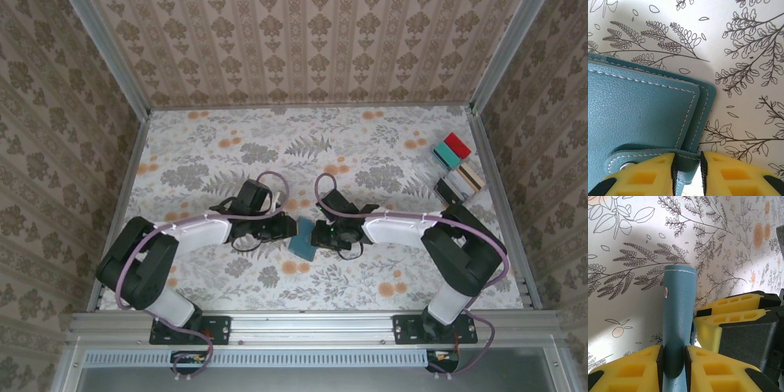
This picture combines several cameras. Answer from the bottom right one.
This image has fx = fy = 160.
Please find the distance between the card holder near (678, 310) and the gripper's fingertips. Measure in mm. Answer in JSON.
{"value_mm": 27}

